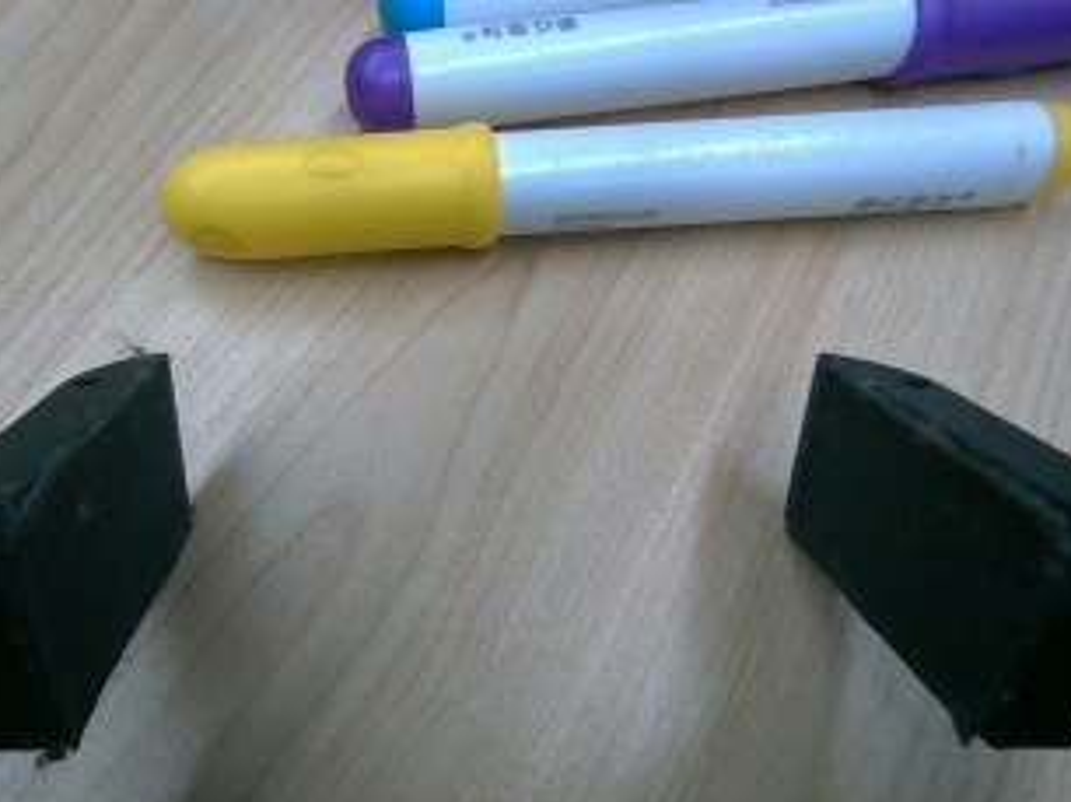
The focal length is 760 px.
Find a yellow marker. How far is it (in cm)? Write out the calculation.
Location: (267, 201)
Opposite edges: (624, 126), (629, 227)
Apparent size = √((629 − 624)² + (227 − 126)²) = 101 px
Actual size ≈ 1.4 cm
Depth = focal length × actual size / apparent size = 760 × 1.4 / 101 = 10.5 cm
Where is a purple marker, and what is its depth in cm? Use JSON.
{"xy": [554, 64], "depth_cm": 11.3}
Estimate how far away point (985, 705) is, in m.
0.06
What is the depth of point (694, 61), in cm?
11.5
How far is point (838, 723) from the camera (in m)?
0.09
